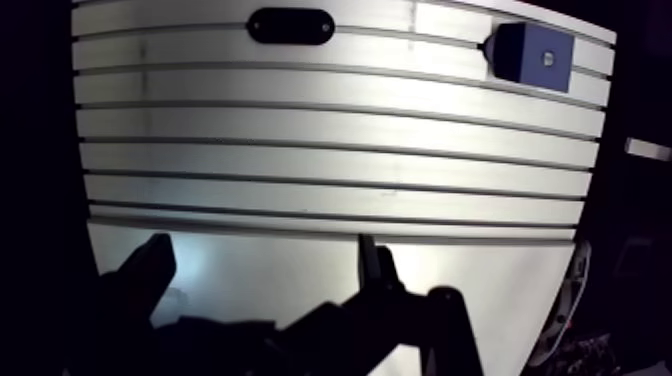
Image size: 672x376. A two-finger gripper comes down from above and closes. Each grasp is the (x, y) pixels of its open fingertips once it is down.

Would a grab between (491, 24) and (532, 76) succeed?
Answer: No

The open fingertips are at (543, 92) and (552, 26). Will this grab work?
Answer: Yes

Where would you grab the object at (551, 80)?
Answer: [[525, 90], [532, 21]]

